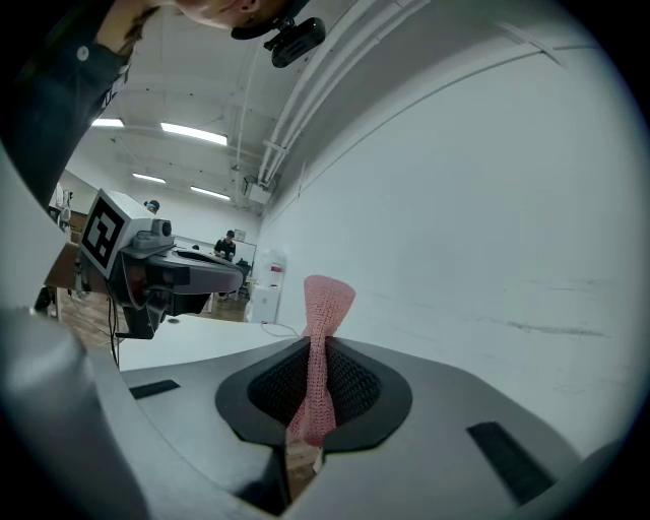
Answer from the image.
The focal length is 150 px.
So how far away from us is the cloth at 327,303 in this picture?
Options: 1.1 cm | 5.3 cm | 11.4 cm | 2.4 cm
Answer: 11.4 cm
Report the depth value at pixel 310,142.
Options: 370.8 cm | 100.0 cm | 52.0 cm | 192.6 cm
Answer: 192.6 cm
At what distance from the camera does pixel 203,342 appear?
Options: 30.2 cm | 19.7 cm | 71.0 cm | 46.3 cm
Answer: 46.3 cm
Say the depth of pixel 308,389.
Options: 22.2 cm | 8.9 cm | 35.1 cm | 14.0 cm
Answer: 8.9 cm
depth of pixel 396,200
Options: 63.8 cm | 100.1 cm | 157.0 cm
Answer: 63.8 cm
